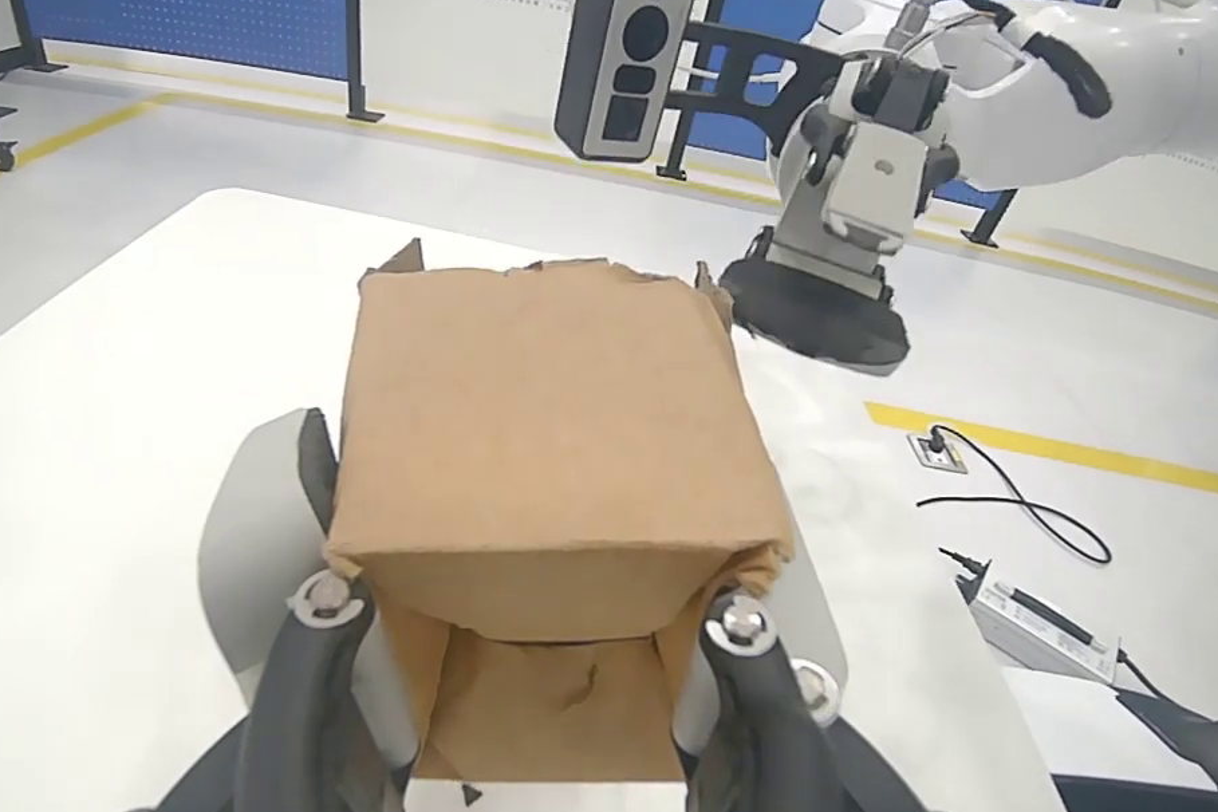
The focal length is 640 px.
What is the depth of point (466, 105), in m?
2.78
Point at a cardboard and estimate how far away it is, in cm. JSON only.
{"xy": [555, 473], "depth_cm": 10.6}
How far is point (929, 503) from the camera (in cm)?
143.7
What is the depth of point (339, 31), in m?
2.61
